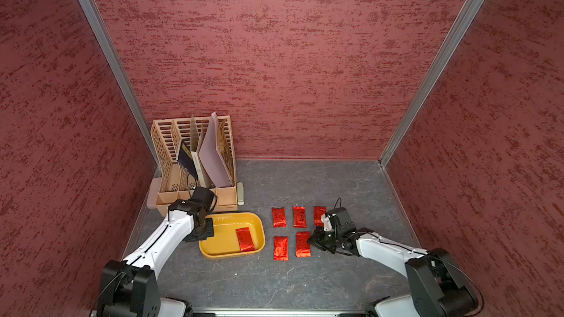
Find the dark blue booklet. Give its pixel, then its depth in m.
(184, 159), 0.999 m
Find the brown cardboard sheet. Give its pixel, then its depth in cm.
(193, 130), 101.3 cm
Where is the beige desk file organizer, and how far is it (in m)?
(193, 154), 0.841 m
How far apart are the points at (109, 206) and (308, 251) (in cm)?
76.0
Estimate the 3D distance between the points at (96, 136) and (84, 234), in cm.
32.6
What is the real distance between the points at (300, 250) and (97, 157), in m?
0.796
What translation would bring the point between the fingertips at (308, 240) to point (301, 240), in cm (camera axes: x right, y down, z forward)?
-2.2, 0.2, 1.2
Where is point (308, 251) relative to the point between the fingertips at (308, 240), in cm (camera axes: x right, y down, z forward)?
-0.2, 3.6, -2.5
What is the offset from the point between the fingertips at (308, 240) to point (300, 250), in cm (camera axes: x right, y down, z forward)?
-3.3, 3.3, -1.8
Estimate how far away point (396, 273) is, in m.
0.874
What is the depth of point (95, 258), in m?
0.784
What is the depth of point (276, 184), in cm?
114.7
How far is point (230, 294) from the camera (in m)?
0.820
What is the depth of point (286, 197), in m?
1.087
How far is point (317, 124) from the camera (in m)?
1.103
